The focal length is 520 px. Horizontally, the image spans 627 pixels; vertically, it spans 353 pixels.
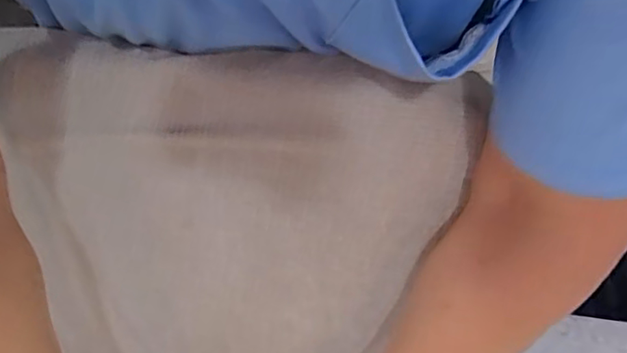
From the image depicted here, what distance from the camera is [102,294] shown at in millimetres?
425

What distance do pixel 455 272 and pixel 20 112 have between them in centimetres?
31.4

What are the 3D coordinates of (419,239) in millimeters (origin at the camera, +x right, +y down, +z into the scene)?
(78, 50, 414)

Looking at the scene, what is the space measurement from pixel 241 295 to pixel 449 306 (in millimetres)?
170

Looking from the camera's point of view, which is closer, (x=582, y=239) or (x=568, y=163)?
(x=568, y=163)

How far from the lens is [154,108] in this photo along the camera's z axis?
1.114ft

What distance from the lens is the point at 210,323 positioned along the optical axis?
0.449m

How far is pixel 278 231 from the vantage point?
400 millimetres

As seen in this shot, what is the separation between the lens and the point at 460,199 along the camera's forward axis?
399 mm

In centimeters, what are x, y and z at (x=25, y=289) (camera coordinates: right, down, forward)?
(-18.4, 7.2, 30.2)

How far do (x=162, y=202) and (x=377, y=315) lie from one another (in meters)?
0.208

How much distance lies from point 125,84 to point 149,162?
0.057 meters

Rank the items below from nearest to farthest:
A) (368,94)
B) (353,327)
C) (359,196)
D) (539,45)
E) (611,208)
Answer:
(539,45)
(611,208)
(368,94)
(359,196)
(353,327)

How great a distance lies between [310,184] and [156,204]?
0.118 metres

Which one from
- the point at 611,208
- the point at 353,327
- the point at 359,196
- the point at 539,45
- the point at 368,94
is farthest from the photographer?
the point at 353,327

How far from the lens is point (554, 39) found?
27.0cm

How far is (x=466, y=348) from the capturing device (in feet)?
1.114

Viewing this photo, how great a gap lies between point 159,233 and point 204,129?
105 mm

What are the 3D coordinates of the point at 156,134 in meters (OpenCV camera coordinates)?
(-0.107, -0.028, 0.346)

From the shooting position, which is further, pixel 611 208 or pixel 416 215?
pixel 416 215

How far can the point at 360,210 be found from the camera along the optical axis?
396 millimetres

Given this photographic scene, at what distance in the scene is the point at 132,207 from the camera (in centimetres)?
38.4

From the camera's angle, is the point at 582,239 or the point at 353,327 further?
the point at 353,327
